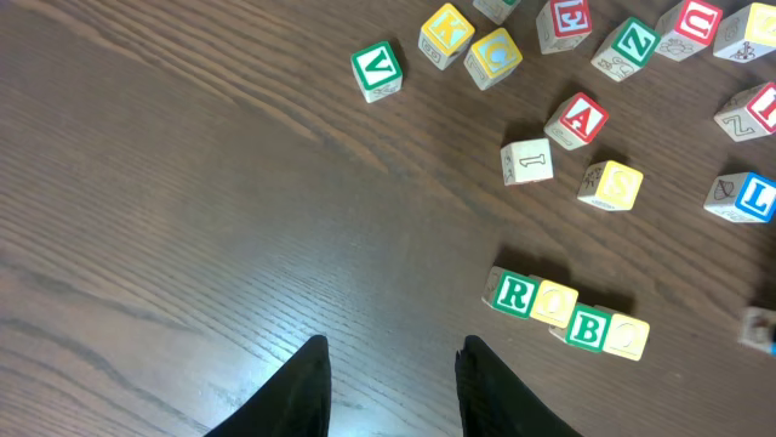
Does pushing the gripper 30 centimeters ahead make its fingertips undershoot the block at (494, 56)? (yes/no)
Answer: No
In the image, is the block at (494, 56) down or up with respect to the yellow cube at (628, 329)?
Answer: Up
With respect to the block at (494, 56), is the yellow cube at (628, 329) on the right or the left as seen in the photo?
Answer: Right
Would 6 centimeters of travel straight ahead put the fingertips further forward than the yellow cube at (628, 329)? (yes/no)
Answer: No
